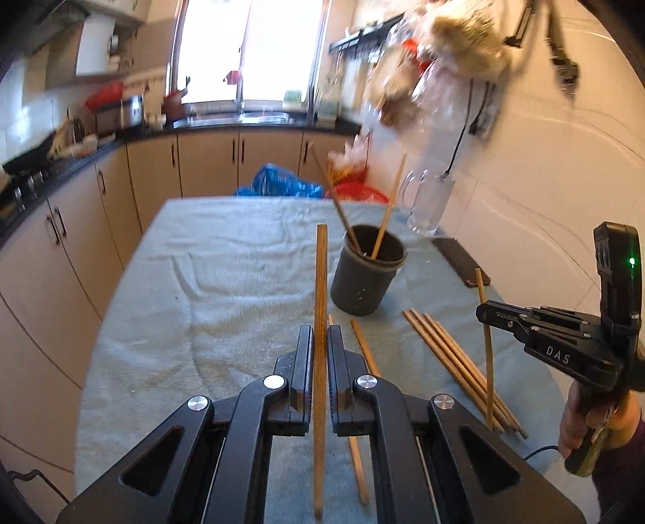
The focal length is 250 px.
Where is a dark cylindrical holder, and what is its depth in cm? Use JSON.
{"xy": [361, 279], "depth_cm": 29.7}
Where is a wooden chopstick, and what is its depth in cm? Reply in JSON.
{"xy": [397, 179], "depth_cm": 31.9}
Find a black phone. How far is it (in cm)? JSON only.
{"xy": [453, 252], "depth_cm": 51.4}
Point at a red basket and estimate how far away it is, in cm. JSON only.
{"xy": [354, 192], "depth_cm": 102.5}
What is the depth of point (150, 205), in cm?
129.0
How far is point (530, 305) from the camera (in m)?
0.444
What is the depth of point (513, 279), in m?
0.501
